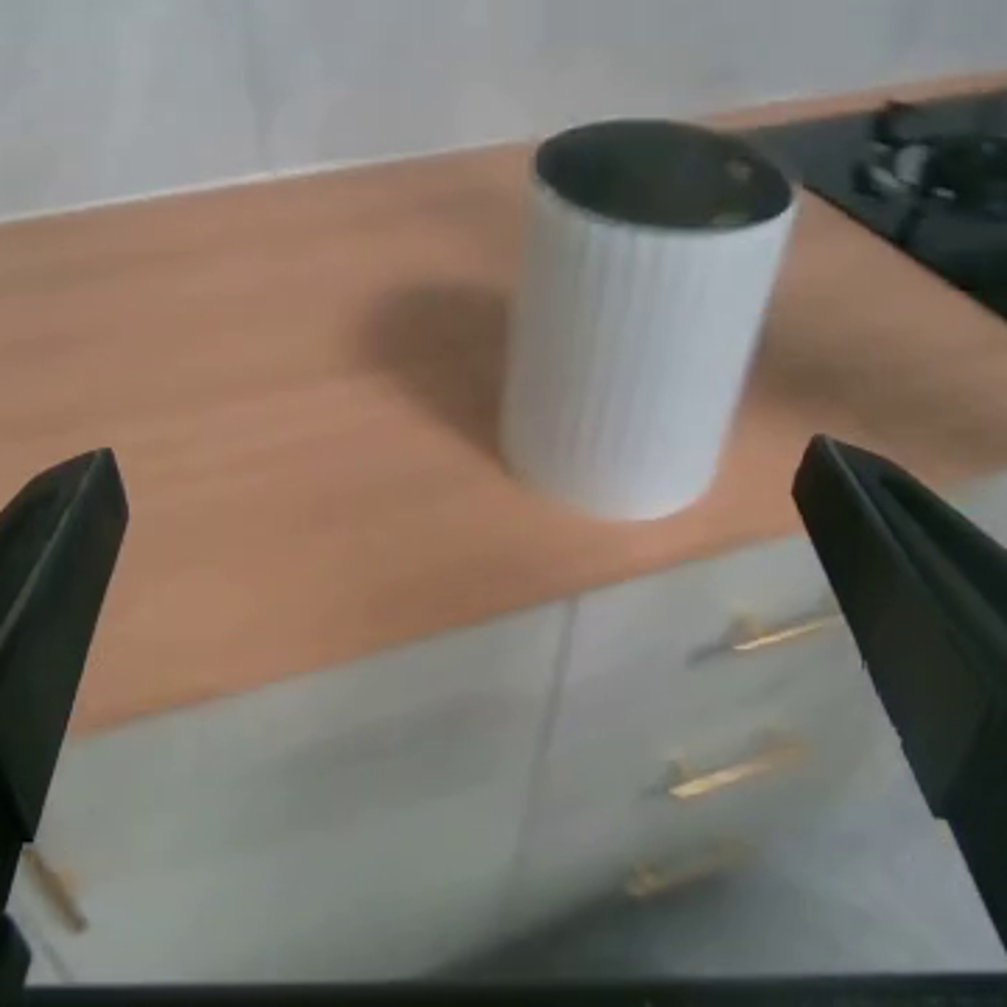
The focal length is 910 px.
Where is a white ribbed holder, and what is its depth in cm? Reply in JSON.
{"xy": [664, 208], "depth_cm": 50.2}
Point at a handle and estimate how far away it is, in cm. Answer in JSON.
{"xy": [781, 753], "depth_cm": 95.2}
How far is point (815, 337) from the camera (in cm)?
76.8
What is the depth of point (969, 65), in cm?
120.7
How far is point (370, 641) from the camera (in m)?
0.53
